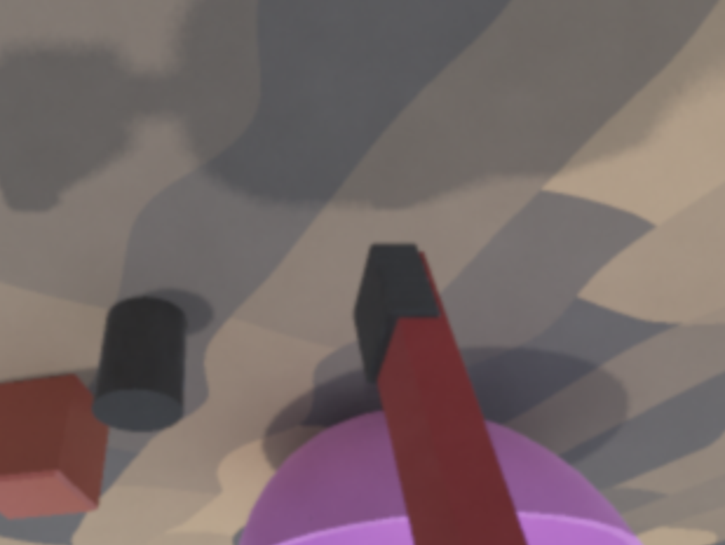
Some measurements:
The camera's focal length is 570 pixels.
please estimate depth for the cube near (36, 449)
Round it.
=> It's about 16 centimeters away.
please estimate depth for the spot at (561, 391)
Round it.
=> It's about 23 centimeters away.
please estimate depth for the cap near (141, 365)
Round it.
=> It's about 14 centimeters away.
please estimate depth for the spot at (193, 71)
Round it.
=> It's about 10 centimeters away.
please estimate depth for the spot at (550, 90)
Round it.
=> It's about 12 centimeters away.
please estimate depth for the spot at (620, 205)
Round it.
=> It's about 15 centimeters away.
